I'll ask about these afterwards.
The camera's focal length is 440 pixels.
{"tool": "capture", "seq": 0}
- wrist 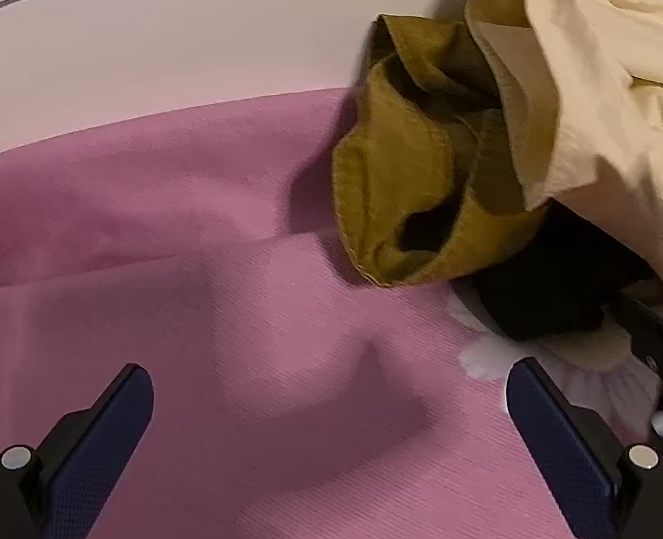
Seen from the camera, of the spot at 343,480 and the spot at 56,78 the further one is the spot at 56,78.
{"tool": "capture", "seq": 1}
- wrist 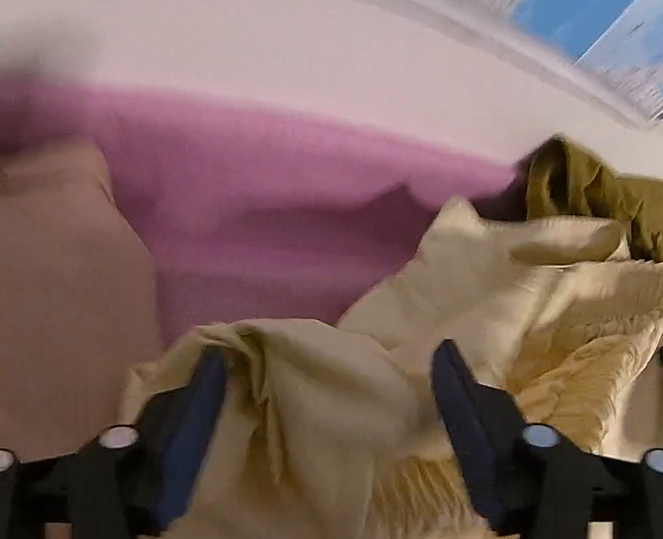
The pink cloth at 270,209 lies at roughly 0.29 m from the camera.
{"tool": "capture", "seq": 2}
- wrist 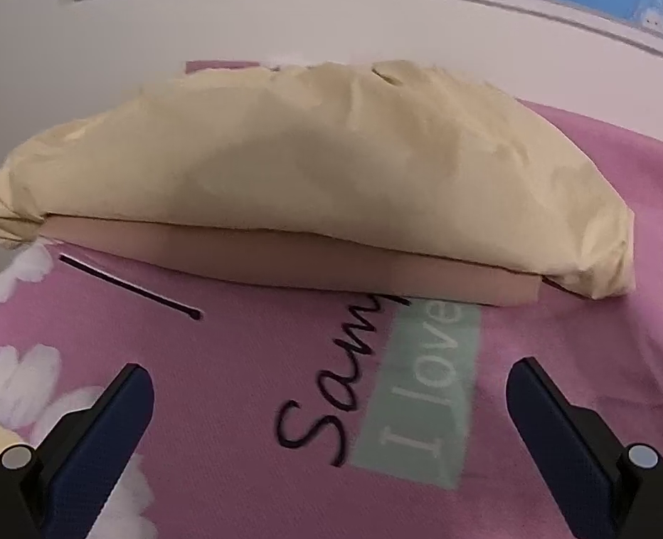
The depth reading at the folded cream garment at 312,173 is 0.22 m.
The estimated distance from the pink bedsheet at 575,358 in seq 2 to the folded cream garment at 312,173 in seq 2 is 0.17 m.
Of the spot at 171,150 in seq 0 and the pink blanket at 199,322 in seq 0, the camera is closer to the pink blanket at 199,322 in seq 0.
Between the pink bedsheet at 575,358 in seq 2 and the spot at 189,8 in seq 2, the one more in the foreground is the pink bedsheet at 575,358 in seq 2.
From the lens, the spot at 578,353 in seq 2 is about 0.20 m away.
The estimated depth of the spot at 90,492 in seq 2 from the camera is 0.07 m.
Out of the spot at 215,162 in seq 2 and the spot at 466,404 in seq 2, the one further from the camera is the spot at 215,162 in seq 2.
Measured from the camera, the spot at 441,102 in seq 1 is 0.27 m away.
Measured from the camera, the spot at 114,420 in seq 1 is 0.16 m away.
